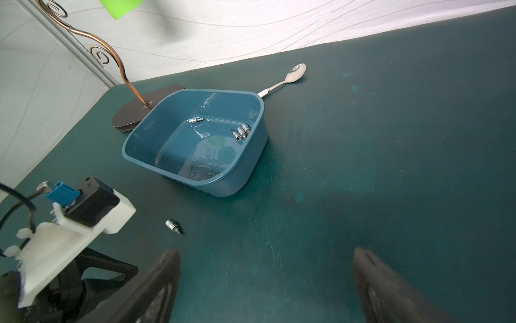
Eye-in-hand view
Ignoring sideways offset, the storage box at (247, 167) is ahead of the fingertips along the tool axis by 17cm.
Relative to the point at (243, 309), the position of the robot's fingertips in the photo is higher.
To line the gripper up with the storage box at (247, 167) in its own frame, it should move 2cm left and 4cm down.
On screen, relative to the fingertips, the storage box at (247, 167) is higher.
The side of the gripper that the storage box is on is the left.
